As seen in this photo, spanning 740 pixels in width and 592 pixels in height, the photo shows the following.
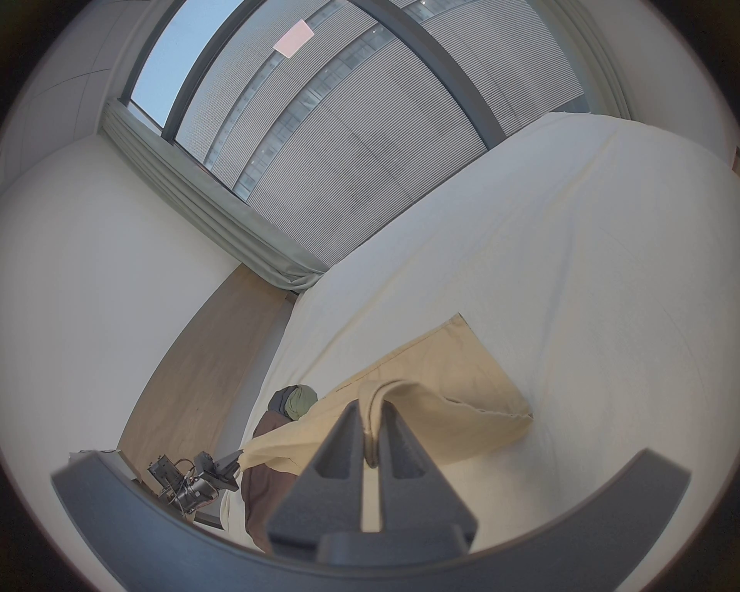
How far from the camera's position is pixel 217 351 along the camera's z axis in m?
0.850

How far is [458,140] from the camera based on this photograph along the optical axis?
0.868 metres

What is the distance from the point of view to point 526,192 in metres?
0.415

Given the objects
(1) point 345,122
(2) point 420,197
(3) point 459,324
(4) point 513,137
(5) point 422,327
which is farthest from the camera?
(2) point 420,197

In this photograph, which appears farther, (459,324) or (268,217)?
(268,217)

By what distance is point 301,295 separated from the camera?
135.6 cm

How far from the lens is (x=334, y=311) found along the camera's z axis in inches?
31.54

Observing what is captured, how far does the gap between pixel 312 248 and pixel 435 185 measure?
0.877 meters

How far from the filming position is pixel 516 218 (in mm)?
398

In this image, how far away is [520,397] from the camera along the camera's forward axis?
20.7 centimetres

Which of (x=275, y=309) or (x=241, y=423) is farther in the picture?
(x=275, y=309)

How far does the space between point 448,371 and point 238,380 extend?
1.011 meters

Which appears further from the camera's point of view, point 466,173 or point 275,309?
point 275,309

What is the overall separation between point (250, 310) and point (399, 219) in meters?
1.004

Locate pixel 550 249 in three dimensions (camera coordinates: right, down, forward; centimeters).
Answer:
(34.3, -8.9, 29.0)

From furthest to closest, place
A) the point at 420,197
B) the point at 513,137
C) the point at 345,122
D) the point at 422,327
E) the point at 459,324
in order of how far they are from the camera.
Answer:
1. the point at 420,197
2. the point at 345,122
3. the point at 513,137
4. the point at 422,327
5. the point at 459,324

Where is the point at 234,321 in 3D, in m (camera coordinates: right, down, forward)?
(-0.763, 0.139, 0.996)

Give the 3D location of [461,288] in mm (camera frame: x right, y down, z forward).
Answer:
(202, -19, 409)

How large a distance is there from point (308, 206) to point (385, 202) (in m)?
0.476

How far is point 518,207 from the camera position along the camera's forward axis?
411mm

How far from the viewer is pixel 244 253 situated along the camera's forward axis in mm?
1135

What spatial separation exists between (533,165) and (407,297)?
0.598 m

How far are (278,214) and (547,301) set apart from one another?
4.480 ft
